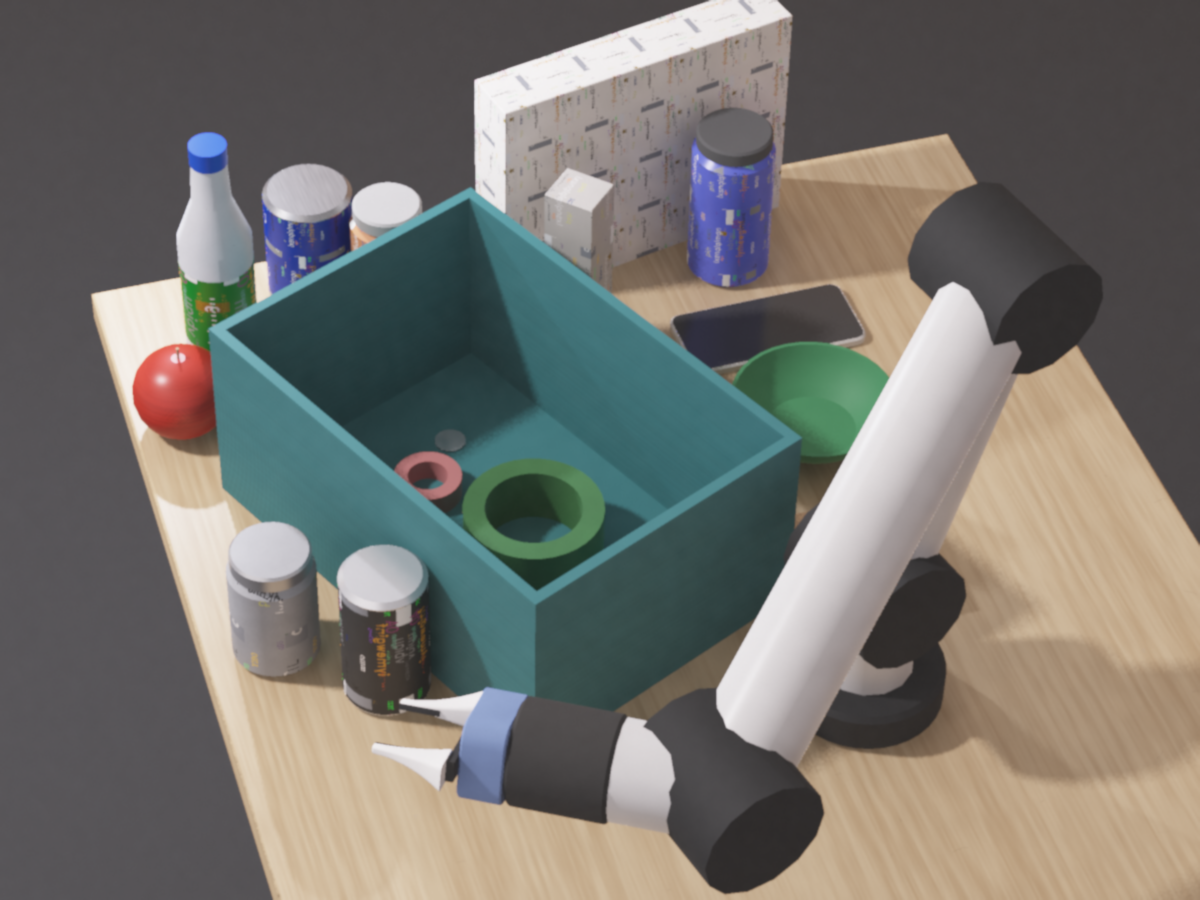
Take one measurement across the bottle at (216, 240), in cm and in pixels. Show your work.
Physical size ≈ 5.9 cm
Edges: (177, 244), (251, 238)
Size in the image = √((251 − 177)² + (244 − 238)²) = 74 px
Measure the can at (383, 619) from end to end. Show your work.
Physical size ≈ 13.2 cm
Edges: (382, 545), (386, 715)
Size in the image = √((386 − 382)² + (715 − 545)²) = 170 px
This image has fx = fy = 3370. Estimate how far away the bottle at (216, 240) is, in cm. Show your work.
Distance from the camera = focal length × physical size ÷ size in the image = 3370 × 5.9 ÷ 74 = 268.7 cm
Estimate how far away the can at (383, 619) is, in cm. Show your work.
Distance from the camera = focal length × physical size ÷ size in the image = 3370 × 13.2 ÷ 170 = 261.7 cm
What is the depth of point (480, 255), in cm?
270.8
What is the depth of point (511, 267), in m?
2.679
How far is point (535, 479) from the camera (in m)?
2.630
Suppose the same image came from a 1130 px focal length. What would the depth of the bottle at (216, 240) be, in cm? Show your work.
Distance from the camera = focal length × physical size ÷ size in the image = 1130 × 5.9 ÷ 74 = 90.1 cm
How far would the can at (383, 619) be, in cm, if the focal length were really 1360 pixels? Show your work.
Distance from the camera = focal length × physical size ÷ size in the image = 1360 × 13.2 ÷ 170 = 105.6 cm
